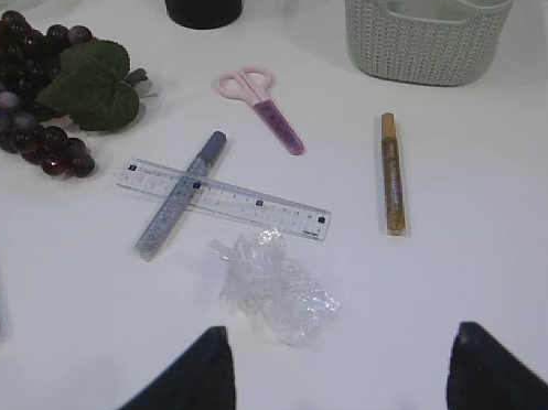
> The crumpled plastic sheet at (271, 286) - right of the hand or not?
No
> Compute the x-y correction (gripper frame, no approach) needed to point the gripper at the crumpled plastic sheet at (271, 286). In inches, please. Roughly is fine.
left by 2, then down by 5
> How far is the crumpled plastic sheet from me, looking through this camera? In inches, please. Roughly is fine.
15
